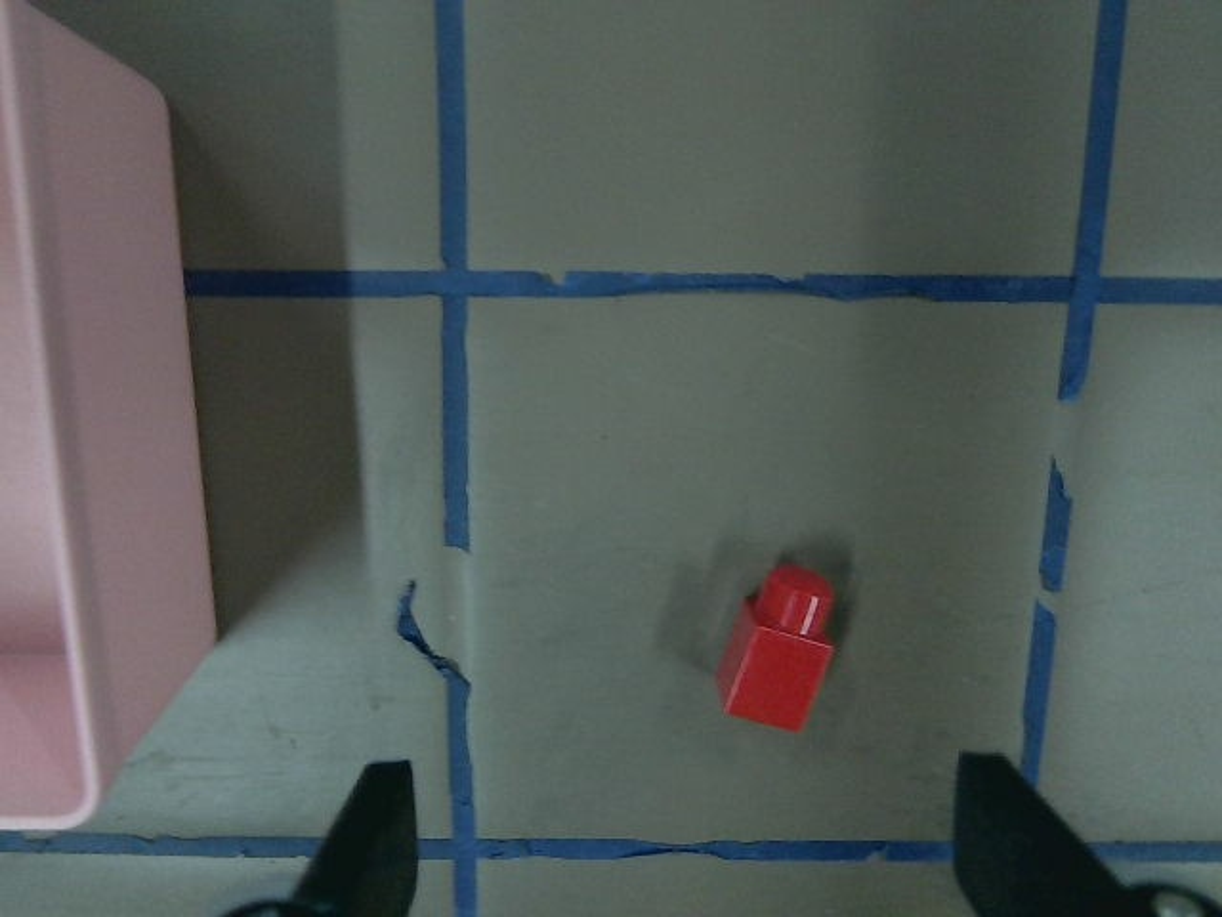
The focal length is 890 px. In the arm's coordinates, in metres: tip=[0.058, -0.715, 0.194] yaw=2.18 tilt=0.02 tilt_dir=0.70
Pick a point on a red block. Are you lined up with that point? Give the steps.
Red block: pixel (778, 654)
Where the gripper would land: (645, 537)
Error right in the image ~ 0.047 m
Error up in the image ~ -0.039 m
Image right, in the arm's axes = (cos(yaw), sin(yaw)) = (cos(2.18), sin(2.18)) = (-0.572, 0.820)
Image up, in the arm's axes = (-sin(yaw), cos(yaw)) = (-0.820, -0.572)
Move = error right * image right + error up * image up = 0.047 * (-0.572, 0.820) + (-0.039) * (-0.820, -0.572) = (0.005, 0.061) m
Goal = tip + move = (0.058, -0.715) + (0.005, 0.061) = (0.063, -0.654) m
Length of the move = sqrt(0.005**2 + 0.061**2) = 0.061 m
Lined up (within 0.02 m)? 0.061 >= 0.02, so no
